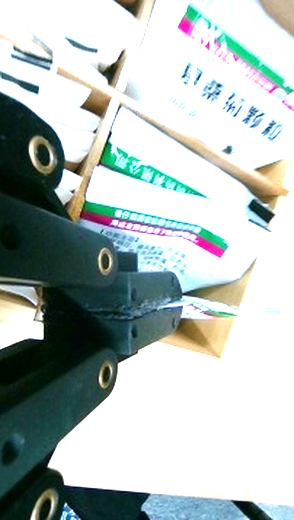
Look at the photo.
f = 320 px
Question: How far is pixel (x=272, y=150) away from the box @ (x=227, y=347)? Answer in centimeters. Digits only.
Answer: 7.7

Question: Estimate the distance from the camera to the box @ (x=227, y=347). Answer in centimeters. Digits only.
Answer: 11.8

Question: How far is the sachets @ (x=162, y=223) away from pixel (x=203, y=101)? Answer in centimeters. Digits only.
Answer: 4.5

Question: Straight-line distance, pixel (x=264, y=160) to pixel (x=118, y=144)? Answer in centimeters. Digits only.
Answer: 6.1

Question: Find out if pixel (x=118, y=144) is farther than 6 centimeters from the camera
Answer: Yes

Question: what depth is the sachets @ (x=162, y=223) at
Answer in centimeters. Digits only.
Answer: 11.2

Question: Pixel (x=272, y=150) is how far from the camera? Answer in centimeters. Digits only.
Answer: 12.3

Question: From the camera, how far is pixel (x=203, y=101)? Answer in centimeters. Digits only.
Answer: 11.4

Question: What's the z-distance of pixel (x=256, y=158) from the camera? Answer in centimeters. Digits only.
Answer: 12.5

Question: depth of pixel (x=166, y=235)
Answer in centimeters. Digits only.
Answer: 11.7

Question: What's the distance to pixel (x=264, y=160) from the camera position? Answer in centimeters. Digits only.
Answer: 12.6

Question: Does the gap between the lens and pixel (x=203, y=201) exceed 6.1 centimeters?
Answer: Yes

